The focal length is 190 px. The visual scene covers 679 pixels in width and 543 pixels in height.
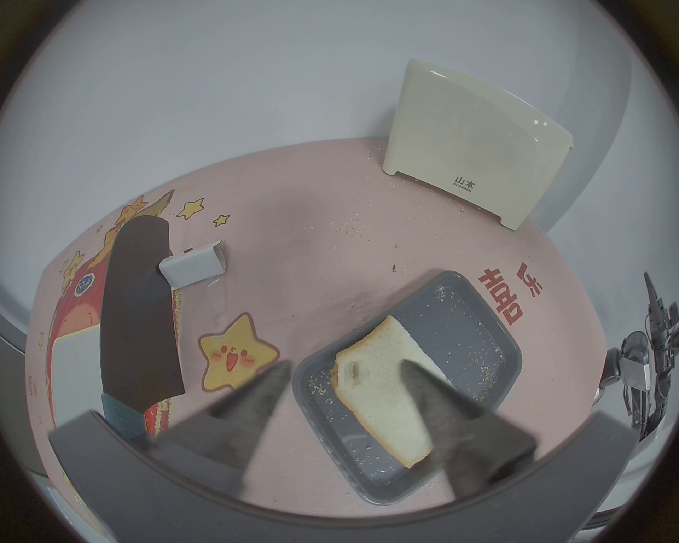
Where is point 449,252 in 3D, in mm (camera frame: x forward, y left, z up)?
(178, -115, 21)

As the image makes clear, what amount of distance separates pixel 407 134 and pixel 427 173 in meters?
0.059

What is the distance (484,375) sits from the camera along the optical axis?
0.358 feet

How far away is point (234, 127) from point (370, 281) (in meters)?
0.337

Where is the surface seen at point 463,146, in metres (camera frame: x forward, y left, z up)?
(0.174, -0.151, 0.153)

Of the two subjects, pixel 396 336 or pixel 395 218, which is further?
pixel 395 218

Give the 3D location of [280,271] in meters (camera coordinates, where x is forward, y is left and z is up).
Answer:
(0.156, 0.050, 0.001)

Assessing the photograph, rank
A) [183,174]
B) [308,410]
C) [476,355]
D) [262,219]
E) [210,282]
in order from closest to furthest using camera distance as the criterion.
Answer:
[308,410] < [476,355] < [210,282] < [262,219] < [183,174]

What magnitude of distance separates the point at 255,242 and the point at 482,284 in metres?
0.230

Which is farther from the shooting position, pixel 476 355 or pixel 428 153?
pixel 428 153

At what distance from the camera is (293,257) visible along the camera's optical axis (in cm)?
16.5

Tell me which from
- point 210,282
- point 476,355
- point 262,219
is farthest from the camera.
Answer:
point 262,219

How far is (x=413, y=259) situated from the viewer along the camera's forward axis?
17.1 centimetres

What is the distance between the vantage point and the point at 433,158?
0.674 feet

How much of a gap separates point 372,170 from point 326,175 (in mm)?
74

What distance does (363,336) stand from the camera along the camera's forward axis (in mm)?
120

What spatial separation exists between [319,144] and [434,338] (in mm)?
366

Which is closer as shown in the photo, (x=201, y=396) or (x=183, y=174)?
(x=201, y=396)

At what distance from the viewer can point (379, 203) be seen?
215 millimetres

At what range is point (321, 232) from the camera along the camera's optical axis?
0.184 meters

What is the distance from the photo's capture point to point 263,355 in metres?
0.119

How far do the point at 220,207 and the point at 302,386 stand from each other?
0.221m

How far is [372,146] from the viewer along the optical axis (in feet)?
1.047
